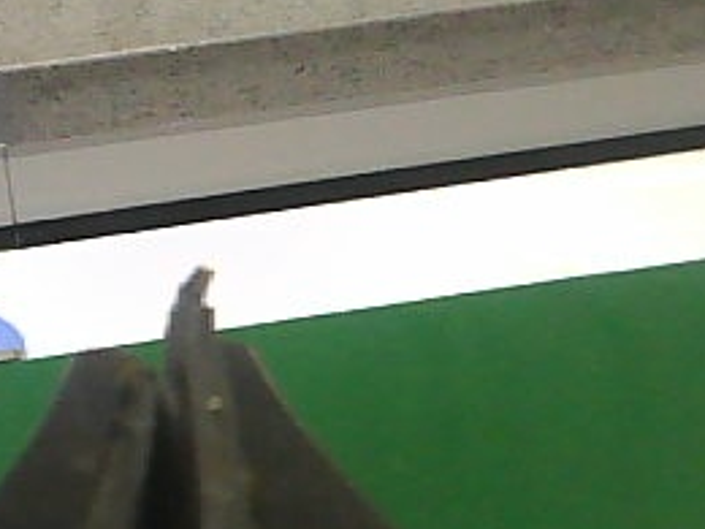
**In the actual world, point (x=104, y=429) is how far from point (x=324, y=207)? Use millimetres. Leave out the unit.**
537

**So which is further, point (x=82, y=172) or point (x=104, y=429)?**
point (x=82, y=172)

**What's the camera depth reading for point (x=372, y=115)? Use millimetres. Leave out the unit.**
626

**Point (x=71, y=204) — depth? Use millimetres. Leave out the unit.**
608

